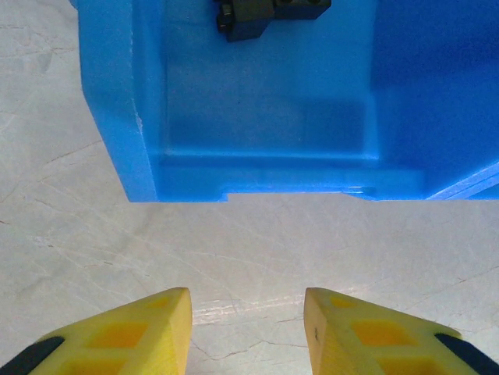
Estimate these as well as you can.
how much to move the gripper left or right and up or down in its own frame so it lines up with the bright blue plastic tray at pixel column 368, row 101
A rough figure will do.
To line the gripper up with the bright blue plastic tray at pixel column 368, row 101 in its own frame, it should move 8 cm to the right and 4 cm up.
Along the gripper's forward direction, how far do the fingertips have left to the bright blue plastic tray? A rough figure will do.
Around 13 cm forward.
